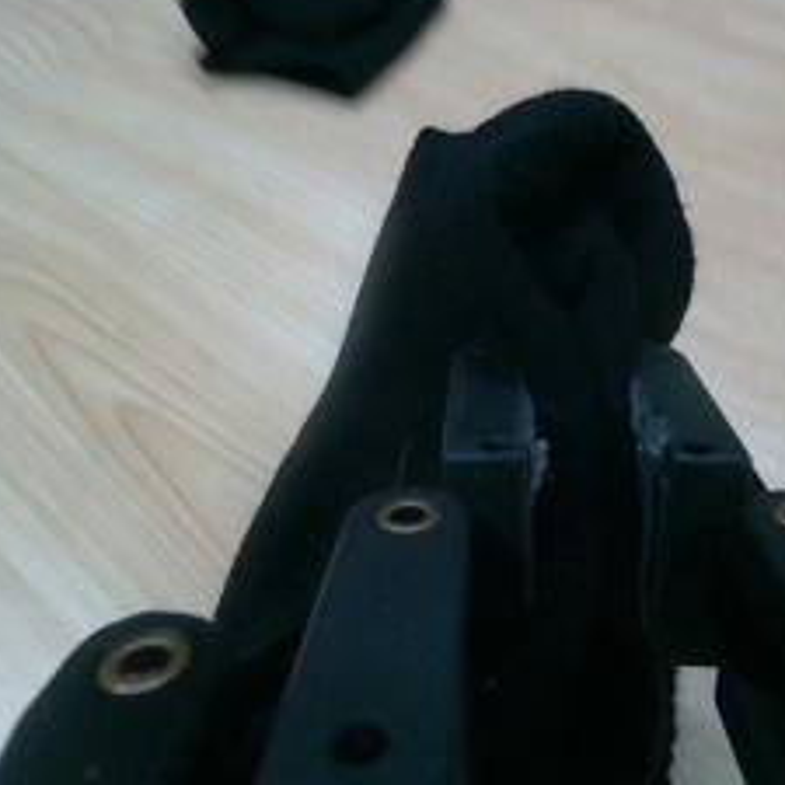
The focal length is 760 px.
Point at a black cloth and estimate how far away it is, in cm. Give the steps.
Pixel: (305, 15)
Edge pixels: (190, 22), (423, 22)
Size in the image = 423 - 190 = 233 px
True size ≈ 9.7 cm
Distance = focal length * true size / size in the image = 760 * 9.7 / 233 = 31.6 cm
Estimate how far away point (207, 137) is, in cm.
29.0
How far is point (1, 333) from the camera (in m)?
0.236
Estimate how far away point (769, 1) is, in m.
0.330
